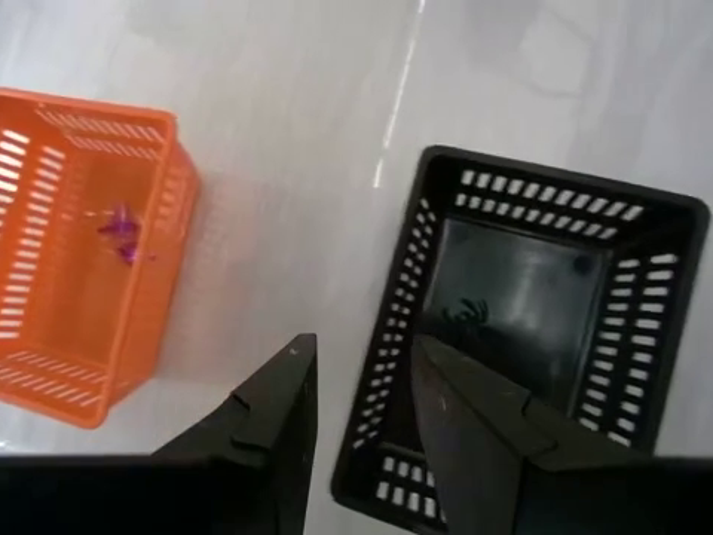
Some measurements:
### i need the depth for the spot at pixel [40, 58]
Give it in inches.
12.0

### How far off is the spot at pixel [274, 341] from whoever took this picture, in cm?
26.5

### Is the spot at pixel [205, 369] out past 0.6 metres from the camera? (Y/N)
N

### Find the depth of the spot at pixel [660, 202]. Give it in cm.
19.7

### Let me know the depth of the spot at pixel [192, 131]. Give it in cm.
28.4

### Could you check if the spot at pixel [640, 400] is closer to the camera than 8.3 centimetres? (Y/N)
N

